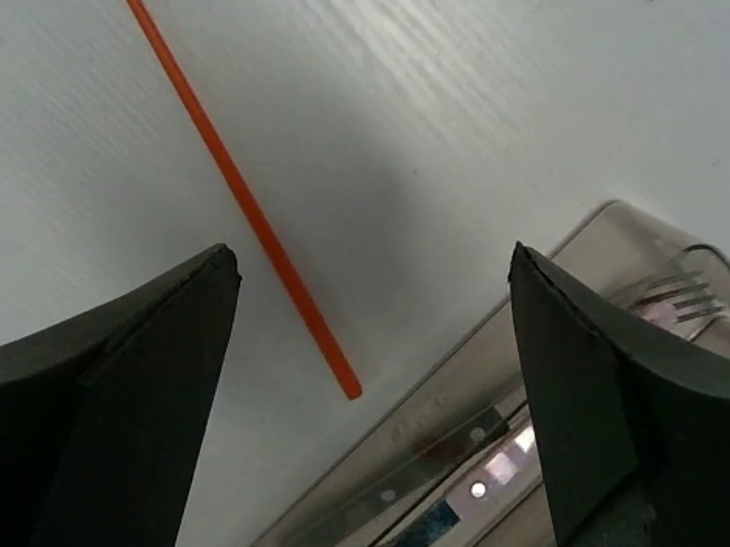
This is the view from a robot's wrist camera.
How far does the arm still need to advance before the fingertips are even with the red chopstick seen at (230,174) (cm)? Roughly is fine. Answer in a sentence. Depth-wise, along the approach, the red chopstick seen at (230,174) lies in front of the fingers by 7 cm.
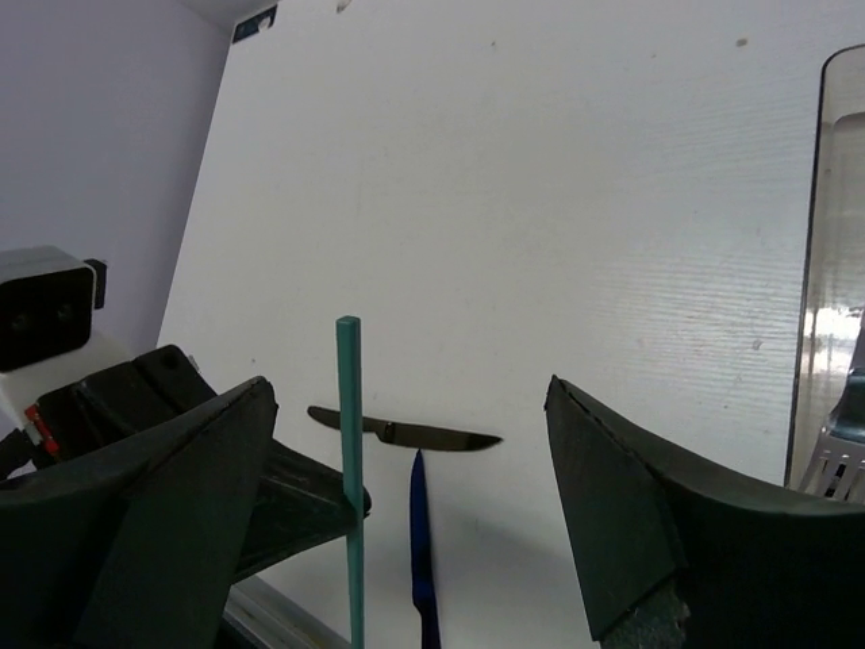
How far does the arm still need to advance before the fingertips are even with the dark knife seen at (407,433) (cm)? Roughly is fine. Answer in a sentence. Depth-wise, along the approach, the dark knife seen at (407,433) lies in front of the fingers by 13 cm.
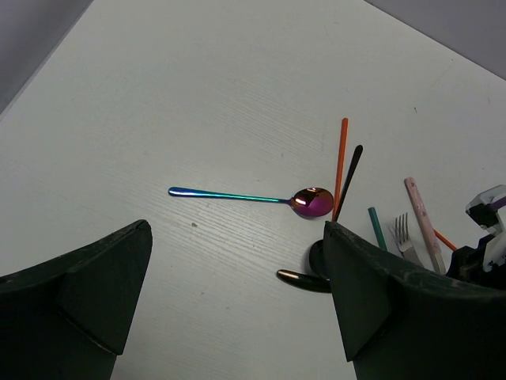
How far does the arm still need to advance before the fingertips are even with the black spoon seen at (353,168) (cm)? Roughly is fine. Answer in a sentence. Depth-wise, along the approach, the black spoon seen at (353,168) lies in front of the fingers by 23 cm.
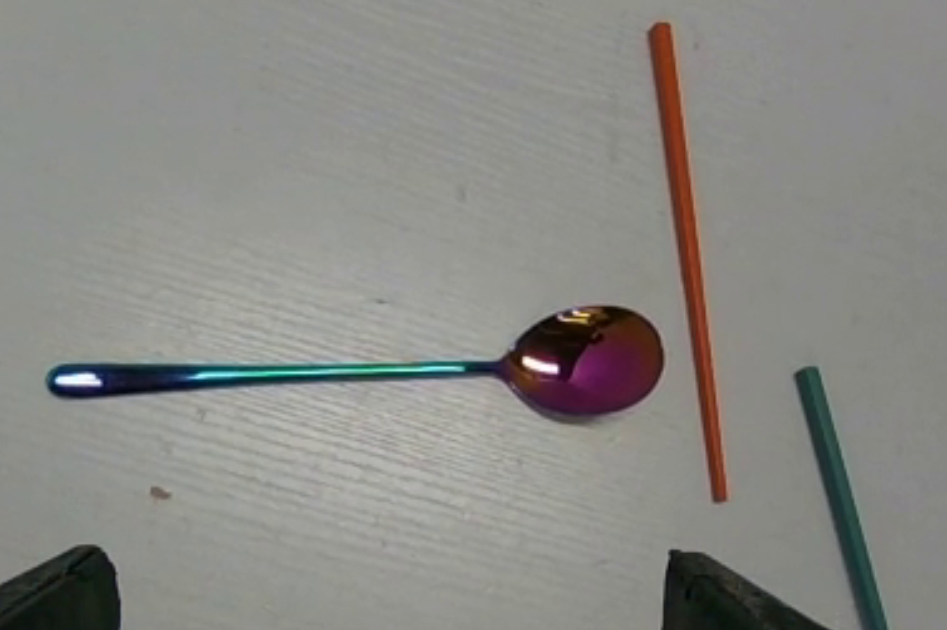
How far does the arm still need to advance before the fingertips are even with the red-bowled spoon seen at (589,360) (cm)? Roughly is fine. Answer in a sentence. Depth-wise, along the approach, the red-bowled spoon seen at (589,360) lies in front of the fingers by 16 cm.
